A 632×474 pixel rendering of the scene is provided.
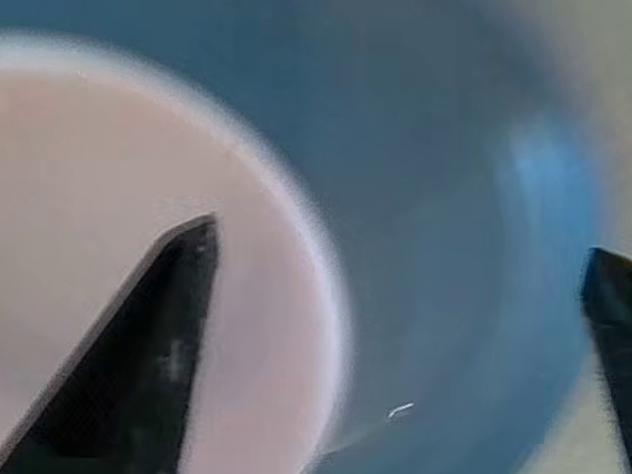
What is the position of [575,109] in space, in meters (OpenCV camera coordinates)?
(0.073, -0.035, 0.201)

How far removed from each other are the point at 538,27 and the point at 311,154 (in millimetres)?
69

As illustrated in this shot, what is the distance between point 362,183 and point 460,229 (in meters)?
0.031

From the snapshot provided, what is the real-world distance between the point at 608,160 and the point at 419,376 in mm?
84

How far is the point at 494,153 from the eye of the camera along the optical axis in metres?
0.196

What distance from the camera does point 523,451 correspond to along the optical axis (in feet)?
0.705

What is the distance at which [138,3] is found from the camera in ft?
0.596

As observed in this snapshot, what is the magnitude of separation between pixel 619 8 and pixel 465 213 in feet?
0.221

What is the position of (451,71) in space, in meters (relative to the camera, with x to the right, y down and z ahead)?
(0.036, -0.043, 0.190)

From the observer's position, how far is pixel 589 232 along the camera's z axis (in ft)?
0.694

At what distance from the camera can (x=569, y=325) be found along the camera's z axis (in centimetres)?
21.3

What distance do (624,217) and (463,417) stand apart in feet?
0.255

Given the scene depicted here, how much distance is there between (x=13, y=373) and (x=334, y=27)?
120mm

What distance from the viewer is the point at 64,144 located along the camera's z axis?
0.180 meters

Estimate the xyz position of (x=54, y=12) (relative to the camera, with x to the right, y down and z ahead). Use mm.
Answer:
(-63, -54, 180)

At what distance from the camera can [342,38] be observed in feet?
0.619

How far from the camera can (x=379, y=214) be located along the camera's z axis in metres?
0.205

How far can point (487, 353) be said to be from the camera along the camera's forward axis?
0.217m
